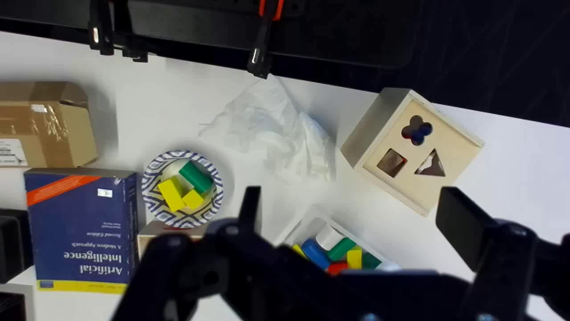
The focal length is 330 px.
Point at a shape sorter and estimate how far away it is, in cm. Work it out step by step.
Pixel: (434, 178)
Edges: (380, 187), (436, 110)
Size in pixels = √((436 − 380)² + (187 − 110)²) = 95 px
Real size ≈ 13.6 cm
Distance = focal length × real size ÷ size in pixels = 330 × 13.6 ÷ 95 = 47.2 cm
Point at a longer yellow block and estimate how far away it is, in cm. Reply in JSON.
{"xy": [172, 193], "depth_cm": 60.9}
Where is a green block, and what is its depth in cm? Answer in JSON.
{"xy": [196, 176], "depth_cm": 60.3}
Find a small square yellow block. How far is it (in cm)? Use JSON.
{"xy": [193, 199], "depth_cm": 61.1}
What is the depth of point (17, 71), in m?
0.587
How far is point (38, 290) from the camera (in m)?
0.630
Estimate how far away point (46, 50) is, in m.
0.581
